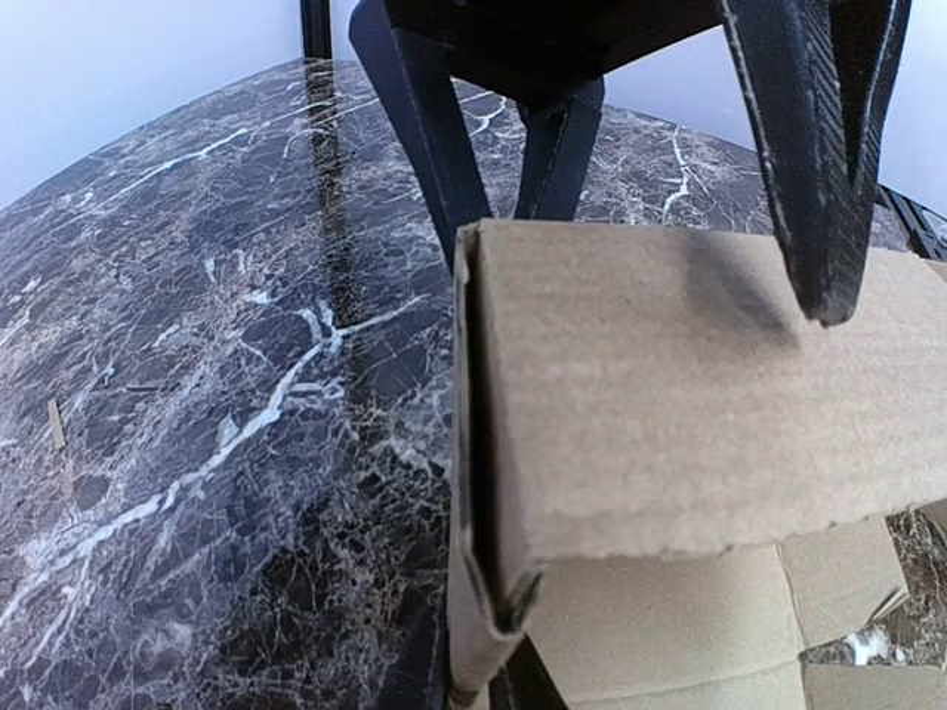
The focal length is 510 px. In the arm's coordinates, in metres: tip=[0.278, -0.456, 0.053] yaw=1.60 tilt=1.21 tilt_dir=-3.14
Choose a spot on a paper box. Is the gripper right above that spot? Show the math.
Paper box: pixel (666, 401)
Going straight down, the gripper lands at: (473, 626)
Offset right in the picture ≈ 0.017 m
Offset up in the picture ≈ 0.005 m
Picture right, in the arm's axes = (cos(yaw), sin(yaw)) = (cos(1.60), sin(1.60)) = (-0.029, 1.000)
Picture up, in the arm's axes = (-sin(yaw), cos(yaw)) = (-1.000, -0.029)
Move = offset right × picture right + offset up × picture up = 0.017 × (-0.029, 1.000) + 0.005 × (-1.000, -0.029) = (-0.005, 0.017) m
New position = tip + move = (0.278, -0.456) + (-0.005, 0.017) = (0.273, -0.439) m
Length of the move = √((-0.005)² + 0.017²) = 0.018 m
Lined up (within 0.02 m)? 0.018 < 0.02, so yes
